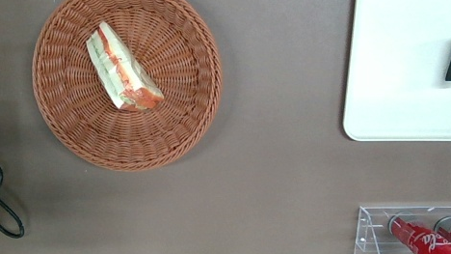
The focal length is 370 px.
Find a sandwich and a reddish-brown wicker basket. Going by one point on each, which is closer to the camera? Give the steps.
Sandwich: at (121, 71), depth: about 51.9 cm
Reddish-brown wicker basket: at (68, 112), depth: about 61.9 cm
Compare the depths: 51.9 < 61.9
Closer: sandwich
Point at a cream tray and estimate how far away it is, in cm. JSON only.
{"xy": [402, 73], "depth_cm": 62.8}
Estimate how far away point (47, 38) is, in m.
0.56
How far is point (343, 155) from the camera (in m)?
0.67
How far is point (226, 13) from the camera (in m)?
0.60
